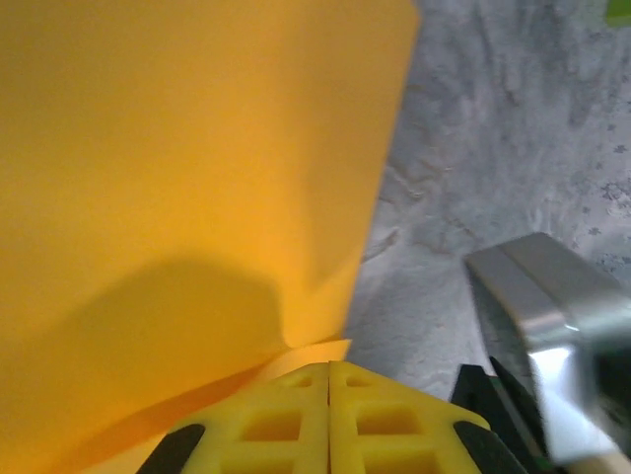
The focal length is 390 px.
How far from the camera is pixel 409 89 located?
0.127m

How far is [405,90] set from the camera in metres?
0.126

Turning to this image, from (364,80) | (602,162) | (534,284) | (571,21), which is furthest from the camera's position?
(602,162)

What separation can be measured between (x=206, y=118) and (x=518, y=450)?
0.122 m

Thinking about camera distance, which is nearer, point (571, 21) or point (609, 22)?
point (571, 21)

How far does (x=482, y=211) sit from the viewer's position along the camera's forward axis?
0.690ft

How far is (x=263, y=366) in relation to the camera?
10.6cm

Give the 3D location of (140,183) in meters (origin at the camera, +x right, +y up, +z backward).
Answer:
(-0.033, 0.010, -0.070)

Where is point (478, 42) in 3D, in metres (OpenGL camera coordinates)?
(0.064, 0.079, -0.156)

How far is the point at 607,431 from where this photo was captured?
0.075 metres

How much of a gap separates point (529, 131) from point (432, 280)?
0.127 meters

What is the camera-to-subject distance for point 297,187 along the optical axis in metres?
0.100

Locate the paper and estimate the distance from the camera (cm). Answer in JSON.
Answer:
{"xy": [178, 178], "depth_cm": 7.5}

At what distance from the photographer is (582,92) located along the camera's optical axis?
31.8 centimetres

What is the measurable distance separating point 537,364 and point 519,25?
0.171m

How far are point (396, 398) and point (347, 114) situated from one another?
74 mm

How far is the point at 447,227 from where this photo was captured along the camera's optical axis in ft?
0.590

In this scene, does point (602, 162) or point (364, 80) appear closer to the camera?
point (364, 80)
